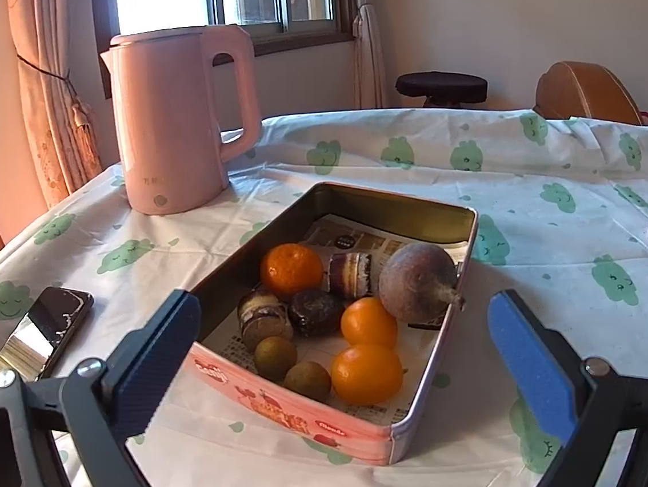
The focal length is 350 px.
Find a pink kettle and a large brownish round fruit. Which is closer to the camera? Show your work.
Pink kettle: at (176, 122), depth ≈ 35.2 cm
Large brownish round fruit: at (419, 282), depth ≈ 18.0 cm
Comparison: 18.0 < 35.2
Closer to the camera: large brownish round fruit
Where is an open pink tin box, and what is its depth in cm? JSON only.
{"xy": [413, 408], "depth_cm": 12.4}
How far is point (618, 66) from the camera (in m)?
1.783
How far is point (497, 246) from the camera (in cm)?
29.2
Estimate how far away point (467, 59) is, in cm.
228.2
